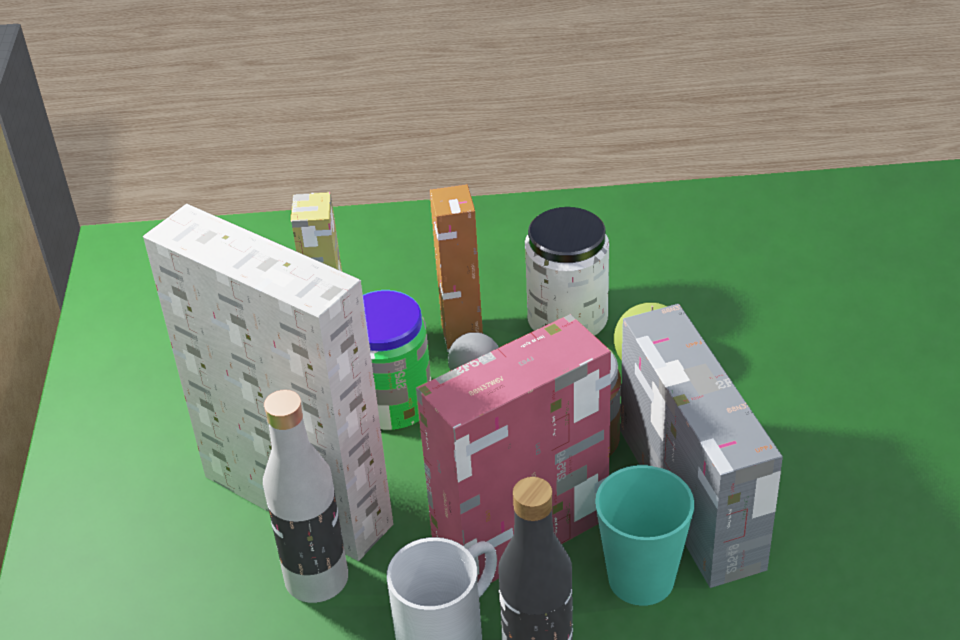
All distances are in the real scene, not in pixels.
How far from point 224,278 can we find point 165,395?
1.238ft

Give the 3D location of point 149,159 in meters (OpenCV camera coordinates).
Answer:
(-0.718, -0.349, 3.140)

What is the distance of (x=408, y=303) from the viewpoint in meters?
1.449

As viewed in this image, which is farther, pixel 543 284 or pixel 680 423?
pixel 543 284

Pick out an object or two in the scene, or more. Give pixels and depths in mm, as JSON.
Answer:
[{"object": "box", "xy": [456, 262], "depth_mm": 1497}]

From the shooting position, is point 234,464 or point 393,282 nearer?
point 234,464

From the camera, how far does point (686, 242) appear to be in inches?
66.94

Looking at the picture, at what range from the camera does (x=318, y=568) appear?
130.4cm

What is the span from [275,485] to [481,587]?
0.695 ft

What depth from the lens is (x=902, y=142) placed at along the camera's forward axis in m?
3.055

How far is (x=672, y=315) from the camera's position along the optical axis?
4.507ft

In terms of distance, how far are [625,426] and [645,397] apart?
9.4 cm

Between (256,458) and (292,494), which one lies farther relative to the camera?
(256,458)

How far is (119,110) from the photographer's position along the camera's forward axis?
3291 millimetres

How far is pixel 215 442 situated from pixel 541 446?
1.107ft

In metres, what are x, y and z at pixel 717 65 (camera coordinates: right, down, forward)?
(0.545, -0.584, 3.313)

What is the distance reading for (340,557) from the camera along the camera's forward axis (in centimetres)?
132.1

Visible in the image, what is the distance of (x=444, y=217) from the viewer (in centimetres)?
145.6
